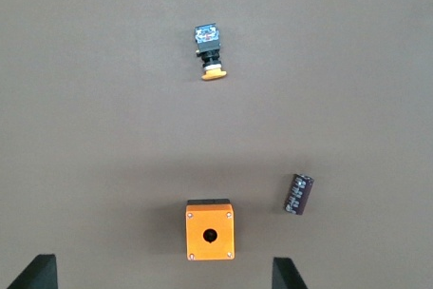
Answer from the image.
Measured left/right from the fingertips, the cube at (x=210, y=231) sits 0.04m right.
The fingertips would draw even with the cube at (x=210, y=231) after a forward move of 0.39m.
